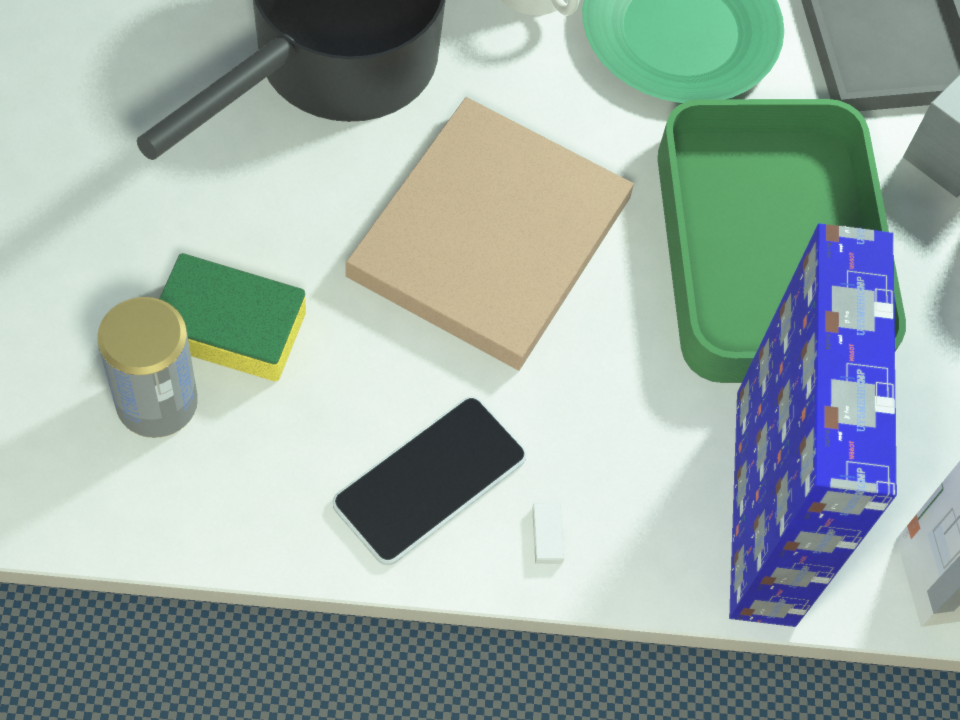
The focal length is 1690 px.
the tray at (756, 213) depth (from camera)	1.50 metres
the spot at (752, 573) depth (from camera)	1.26 metres
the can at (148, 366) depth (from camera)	1.25 metres
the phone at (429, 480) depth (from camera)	1.35 metres
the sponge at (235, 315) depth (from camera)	1.37 metres
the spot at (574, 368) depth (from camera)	1.42 metres
